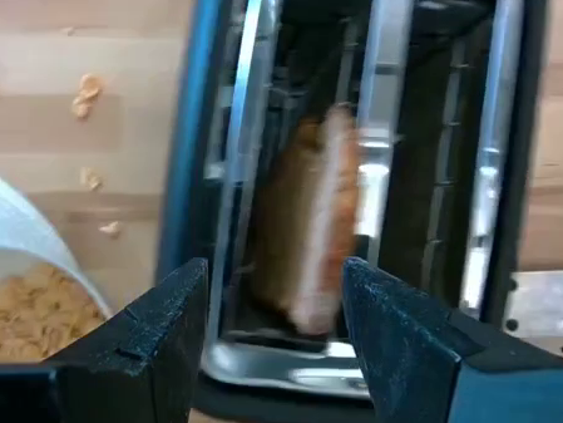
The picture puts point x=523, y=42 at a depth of 0.152 m.
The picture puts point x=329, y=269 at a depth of 0.132 m.
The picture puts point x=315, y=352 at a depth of 0.141 m.
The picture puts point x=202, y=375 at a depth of 0.138 m.
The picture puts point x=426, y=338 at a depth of 0.069 m.
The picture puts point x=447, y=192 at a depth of 0.154 m.
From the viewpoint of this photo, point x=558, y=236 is 0.353 m away.
